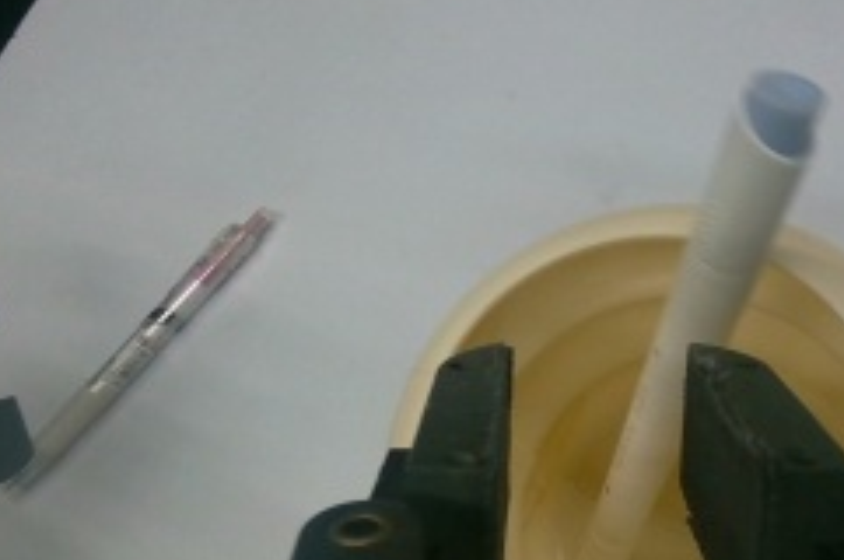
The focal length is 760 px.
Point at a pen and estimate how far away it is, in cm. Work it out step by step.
Location: (239, 236)
Opposite edges: (8, 492), (266, 210)
Size in the image = sqrt((266 - 8)^2 + (492 - 210)^2) = 382 px
Physical size ≈ 15.1 cm
Depth = focal length * physical size / size in the image = 760 * 15.1 / 382 = 30.0 cm
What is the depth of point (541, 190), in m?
0.269
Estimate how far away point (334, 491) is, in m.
0.253
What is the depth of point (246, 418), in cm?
27.7
